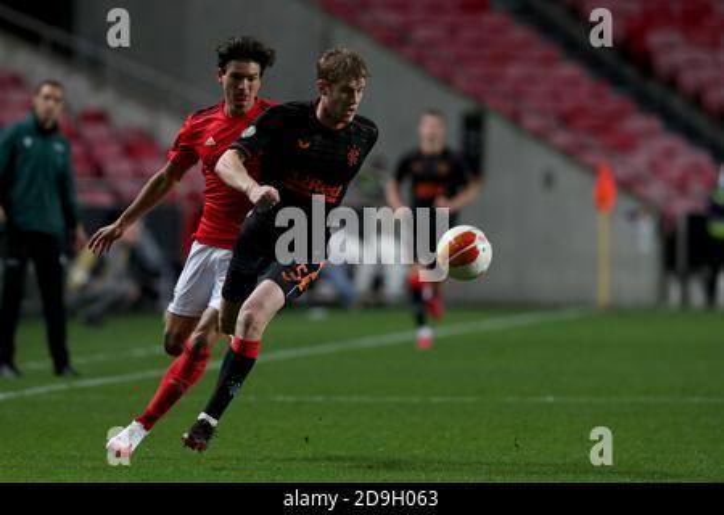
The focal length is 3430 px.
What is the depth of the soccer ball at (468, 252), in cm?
1868.7
